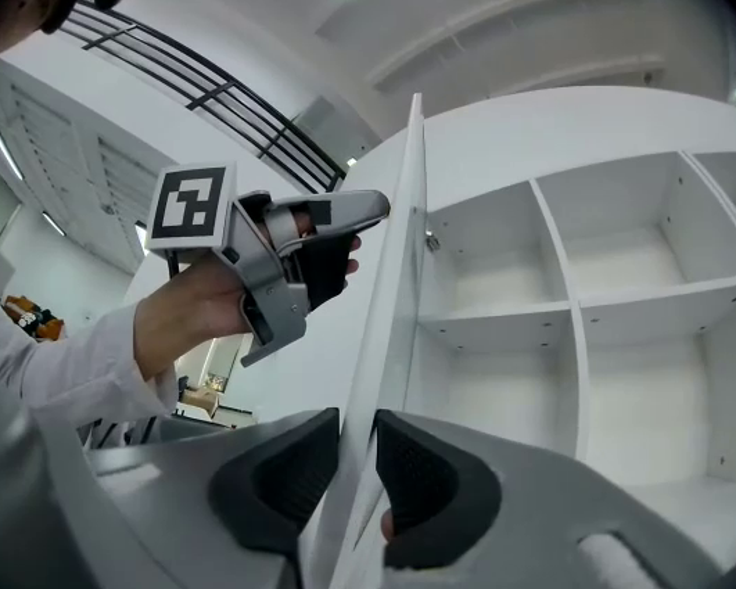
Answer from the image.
From the camera's point of view, is point (228, 349) more than 3 meters away? (Y/N)
Answer:
Y.
From the camera's point of view, is point (288, 180) more than 1 meter away? (Y/N)
Answer:
Y.
From the camera's point of view, is point (250, 245) more than 0.09 meters away? (Y/N)
Answer:
Y.
